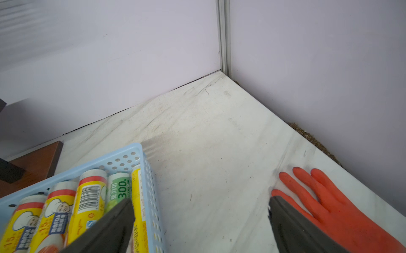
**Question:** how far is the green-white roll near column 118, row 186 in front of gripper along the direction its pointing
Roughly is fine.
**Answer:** 12 centimetres

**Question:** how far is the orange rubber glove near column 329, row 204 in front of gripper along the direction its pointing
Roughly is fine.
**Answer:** 8 centimetres

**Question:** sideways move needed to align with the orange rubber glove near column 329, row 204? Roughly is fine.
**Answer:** right by 20 centimetres

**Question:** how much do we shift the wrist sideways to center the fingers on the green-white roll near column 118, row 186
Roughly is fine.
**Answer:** left by 15 centimetres

